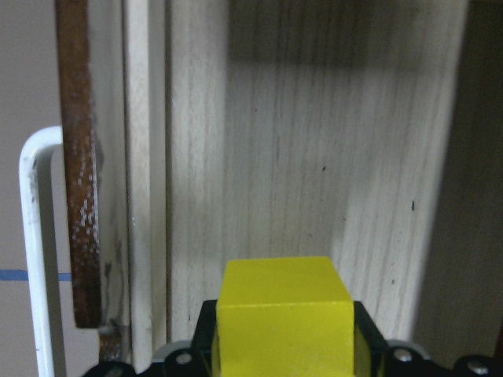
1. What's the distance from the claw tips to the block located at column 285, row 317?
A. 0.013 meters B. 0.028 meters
B.
